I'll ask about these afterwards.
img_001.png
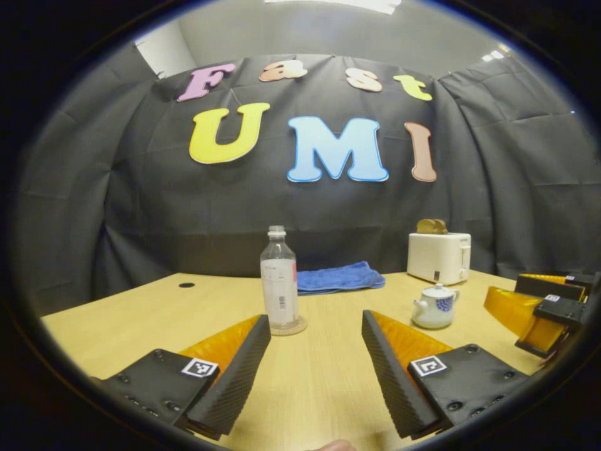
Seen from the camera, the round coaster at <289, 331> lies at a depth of 33.0 centimetres.
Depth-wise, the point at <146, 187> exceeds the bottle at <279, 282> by 36.6 centimetres.
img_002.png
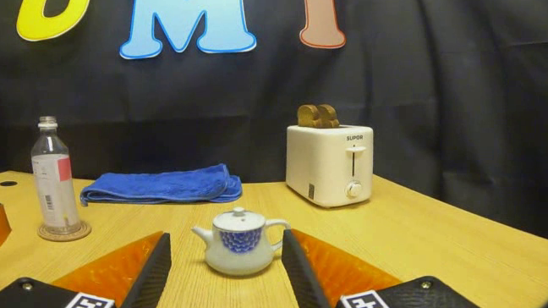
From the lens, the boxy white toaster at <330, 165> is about 46.5 centimetres away.
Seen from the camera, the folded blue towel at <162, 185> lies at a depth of 52.9 centimetres.
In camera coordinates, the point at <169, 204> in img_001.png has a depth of 70.9 centimetres.
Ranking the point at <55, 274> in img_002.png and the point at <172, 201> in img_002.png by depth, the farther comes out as the point at <172, 201> in img_002.png.
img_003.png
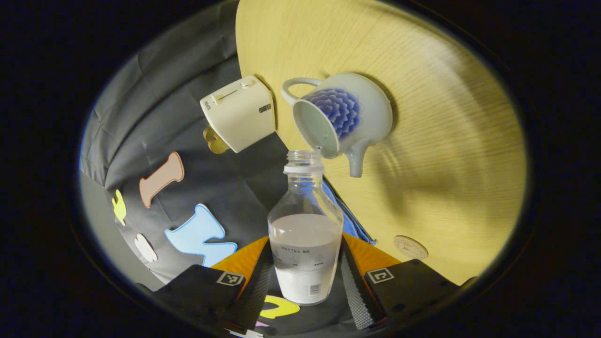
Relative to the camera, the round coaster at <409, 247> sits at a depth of 21.2 centimetres.
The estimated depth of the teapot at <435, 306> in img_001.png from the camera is 26.1 centimetres.
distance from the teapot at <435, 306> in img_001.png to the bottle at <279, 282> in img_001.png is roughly 28.4 centimetres
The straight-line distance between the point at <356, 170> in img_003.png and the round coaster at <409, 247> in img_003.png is 27.5 centimetres.
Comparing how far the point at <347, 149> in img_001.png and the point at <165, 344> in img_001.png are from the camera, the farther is the point at <347, 149> in img_001.png.
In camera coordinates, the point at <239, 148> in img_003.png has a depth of 45.9 centimetres.
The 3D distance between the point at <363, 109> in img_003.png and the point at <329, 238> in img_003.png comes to 10.9 centimetres.
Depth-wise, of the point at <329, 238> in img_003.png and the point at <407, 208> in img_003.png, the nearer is the point at <329, 238> in img_003.png.
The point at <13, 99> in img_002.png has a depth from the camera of 48.7 centimetres.
